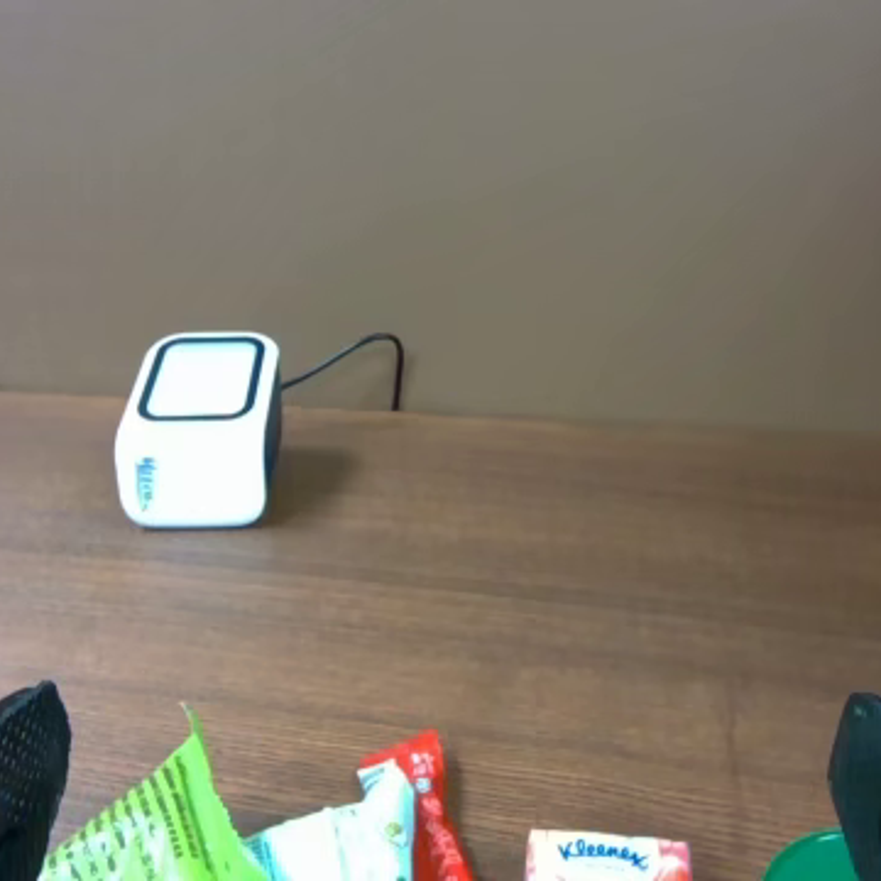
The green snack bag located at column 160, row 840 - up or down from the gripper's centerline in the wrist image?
down
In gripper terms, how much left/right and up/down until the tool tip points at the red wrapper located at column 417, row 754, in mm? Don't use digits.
left fourteen millimetres; down one hundred seventy-three millimetres
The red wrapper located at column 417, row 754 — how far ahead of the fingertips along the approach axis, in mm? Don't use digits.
one hundred sixty-one millimetres
